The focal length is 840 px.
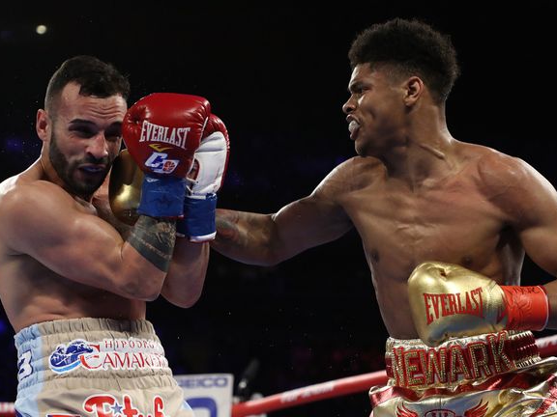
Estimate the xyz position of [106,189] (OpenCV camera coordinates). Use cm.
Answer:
(-46, -5, 228)

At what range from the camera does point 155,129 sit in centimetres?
194

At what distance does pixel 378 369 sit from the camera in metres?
8.40

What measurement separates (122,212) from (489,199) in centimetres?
96

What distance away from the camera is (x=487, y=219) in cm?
221

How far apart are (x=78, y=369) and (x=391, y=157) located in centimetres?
107

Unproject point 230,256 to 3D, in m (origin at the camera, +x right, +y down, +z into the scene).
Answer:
(-0.15, 0.15, 2.55)

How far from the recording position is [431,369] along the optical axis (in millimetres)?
2130

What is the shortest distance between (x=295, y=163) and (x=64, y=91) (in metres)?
6.59

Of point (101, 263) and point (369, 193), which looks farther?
point (369, 193)

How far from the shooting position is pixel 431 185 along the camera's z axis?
2.33m

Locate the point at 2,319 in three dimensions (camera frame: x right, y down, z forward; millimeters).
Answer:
(-2640, 1068, 8068)

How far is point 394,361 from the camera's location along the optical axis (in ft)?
7.25

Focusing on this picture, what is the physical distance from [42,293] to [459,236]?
1071 mm

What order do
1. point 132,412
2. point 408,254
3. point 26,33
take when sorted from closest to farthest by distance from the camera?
point 132,412
point 408,254
point 26,33

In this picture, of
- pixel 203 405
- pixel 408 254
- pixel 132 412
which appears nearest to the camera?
pixel 132 412

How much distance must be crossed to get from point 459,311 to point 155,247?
712mm

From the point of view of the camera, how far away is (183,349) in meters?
8.33

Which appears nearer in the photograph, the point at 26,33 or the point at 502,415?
the point at 502,415

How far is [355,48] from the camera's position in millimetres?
2537

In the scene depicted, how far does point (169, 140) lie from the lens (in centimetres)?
193

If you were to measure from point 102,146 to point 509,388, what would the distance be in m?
1.16
